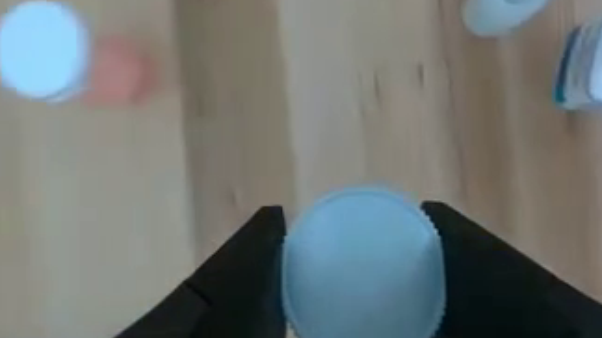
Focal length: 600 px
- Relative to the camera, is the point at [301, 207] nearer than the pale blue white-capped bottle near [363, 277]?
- No.
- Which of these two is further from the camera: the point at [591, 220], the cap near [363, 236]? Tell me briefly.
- The point at [591, 220] sits farther back.
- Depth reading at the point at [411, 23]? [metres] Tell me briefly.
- Roughly 0.359 meters from the viewpoint.
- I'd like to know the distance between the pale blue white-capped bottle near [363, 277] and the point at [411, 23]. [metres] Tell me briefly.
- About 0.296 meters, straight-line.
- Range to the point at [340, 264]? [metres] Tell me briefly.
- Around 0.088 meters.
